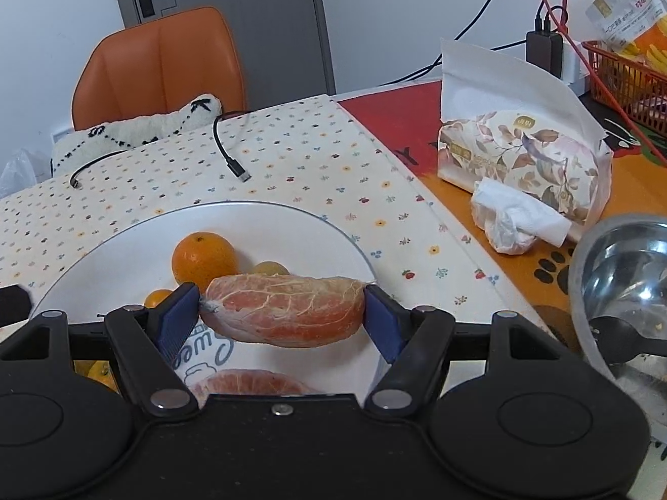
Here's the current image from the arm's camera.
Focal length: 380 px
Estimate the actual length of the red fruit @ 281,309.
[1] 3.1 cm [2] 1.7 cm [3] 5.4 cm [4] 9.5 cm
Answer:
3
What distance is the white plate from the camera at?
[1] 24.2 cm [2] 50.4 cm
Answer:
1
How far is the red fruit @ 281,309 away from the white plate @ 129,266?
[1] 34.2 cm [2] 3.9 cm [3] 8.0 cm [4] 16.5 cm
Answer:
4
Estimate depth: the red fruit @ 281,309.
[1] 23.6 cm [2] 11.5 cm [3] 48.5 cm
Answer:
2
